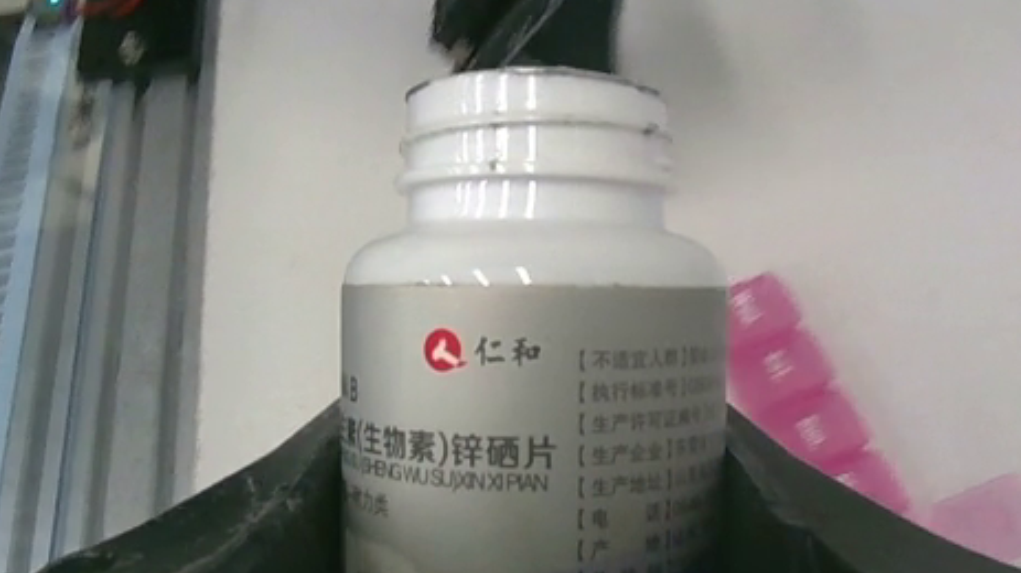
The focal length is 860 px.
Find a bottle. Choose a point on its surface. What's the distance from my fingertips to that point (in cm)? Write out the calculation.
Where the fingertips would meet: at (535, 405), depth ≈ 14.9 cm
Bottle: at (532, 406), depth ≈ 9.0 cm
Forward = object depth − fingertip depth = 9.0 − 14.9 = -5.9 cm
Right of the fingertips ≈ 0.0 cm
Down from the fingertips ≈ -0.7 cm
Distance = √(forward² + right² + down²) = √((-5.9)² + 0.0² + (-0.7)²) = 5.9 cm
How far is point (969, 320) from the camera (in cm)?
37.9
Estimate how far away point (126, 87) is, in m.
0.486
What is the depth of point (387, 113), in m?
0.458
